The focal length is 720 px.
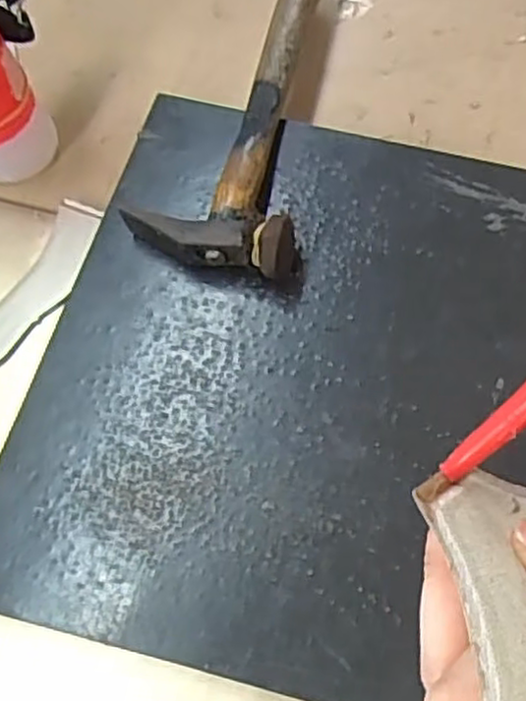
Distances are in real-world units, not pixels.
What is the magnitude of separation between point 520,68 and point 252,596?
36.5 centimetres

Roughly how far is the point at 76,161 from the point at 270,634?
30.8cm

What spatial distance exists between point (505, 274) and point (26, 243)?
0.275 metres

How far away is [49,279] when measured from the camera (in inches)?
16.63

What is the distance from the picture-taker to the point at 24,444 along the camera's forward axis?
37.0cm

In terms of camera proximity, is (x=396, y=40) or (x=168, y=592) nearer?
(x=168, y=592)

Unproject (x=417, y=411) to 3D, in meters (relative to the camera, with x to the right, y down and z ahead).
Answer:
(0.078, 0.031, 0.349)

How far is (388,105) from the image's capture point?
0.458m

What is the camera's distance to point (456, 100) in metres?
0.453

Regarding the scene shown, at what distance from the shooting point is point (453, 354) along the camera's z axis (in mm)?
359

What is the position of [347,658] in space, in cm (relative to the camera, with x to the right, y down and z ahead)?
(3.8, 13.7, 30.7)

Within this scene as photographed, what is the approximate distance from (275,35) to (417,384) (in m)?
0.233

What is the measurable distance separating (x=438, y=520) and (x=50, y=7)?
0.466 meters

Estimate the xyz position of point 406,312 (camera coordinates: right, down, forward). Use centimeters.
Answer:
(7.7, -2.0, 37.2)

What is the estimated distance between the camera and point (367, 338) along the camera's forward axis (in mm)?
369

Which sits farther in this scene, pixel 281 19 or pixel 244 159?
pixel 281 19

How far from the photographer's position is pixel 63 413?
0.373 meters

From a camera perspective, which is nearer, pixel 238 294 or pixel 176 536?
pixel 176 536

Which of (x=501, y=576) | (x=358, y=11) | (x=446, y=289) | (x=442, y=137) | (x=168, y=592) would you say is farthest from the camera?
(x=358, y=11)

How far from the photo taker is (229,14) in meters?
0.505

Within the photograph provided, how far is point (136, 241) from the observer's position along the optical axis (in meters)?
0.410

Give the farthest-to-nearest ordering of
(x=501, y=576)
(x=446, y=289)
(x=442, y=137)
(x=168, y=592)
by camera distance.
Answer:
1. (x=442, y=137)
2. (x=446, y=289)
3. (x=168, y=592)
4. (x=501, y=576)

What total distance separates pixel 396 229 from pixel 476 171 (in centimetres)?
6.0
